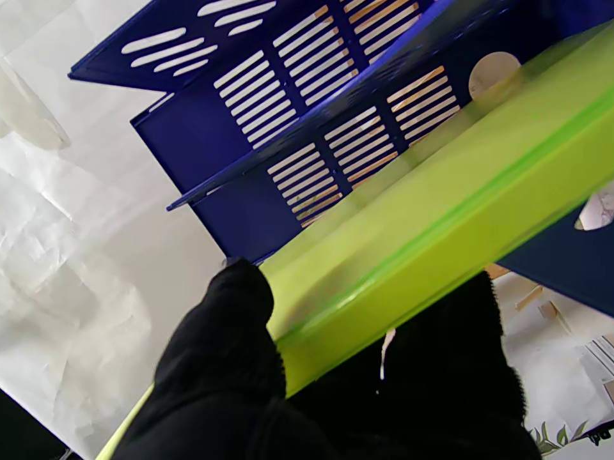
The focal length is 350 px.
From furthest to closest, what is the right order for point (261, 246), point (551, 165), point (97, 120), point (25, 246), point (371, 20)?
1. point (25, 246)
2. point (97, 120)
3. point (261, 246)
4. point (371, 20)
5. point (551, 165)

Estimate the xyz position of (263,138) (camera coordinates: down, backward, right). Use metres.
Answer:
(-0.075, -0.294, -0.036)

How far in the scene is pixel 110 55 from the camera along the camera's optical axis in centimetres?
17.3

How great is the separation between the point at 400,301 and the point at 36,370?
0.91 meters

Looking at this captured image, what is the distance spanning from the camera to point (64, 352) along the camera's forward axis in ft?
2.33

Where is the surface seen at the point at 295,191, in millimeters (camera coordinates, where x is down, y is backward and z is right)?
(-33, -306, -9)

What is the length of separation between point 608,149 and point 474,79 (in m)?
0.20

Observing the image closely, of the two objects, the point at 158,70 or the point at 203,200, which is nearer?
the point at 158,70

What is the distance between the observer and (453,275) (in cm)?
9.9

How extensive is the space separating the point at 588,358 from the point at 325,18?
0.72 meters

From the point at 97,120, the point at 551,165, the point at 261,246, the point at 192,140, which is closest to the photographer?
the point at 551,165

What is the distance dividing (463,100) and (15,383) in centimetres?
97.9

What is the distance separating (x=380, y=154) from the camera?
0.949 ft

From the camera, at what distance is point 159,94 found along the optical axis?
0.54m

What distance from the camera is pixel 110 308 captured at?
0.66m

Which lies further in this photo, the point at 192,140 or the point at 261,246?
the point at 261,246

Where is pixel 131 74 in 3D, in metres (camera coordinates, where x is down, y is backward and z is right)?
(-0.087, -0.202, -0.098)

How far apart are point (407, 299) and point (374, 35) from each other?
9.06 inches

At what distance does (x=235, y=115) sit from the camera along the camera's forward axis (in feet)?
0.94

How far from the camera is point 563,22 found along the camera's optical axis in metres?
0.22

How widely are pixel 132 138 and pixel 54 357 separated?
49.6cm

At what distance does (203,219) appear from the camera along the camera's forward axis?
1.032ft

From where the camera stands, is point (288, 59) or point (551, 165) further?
point (288, 59)
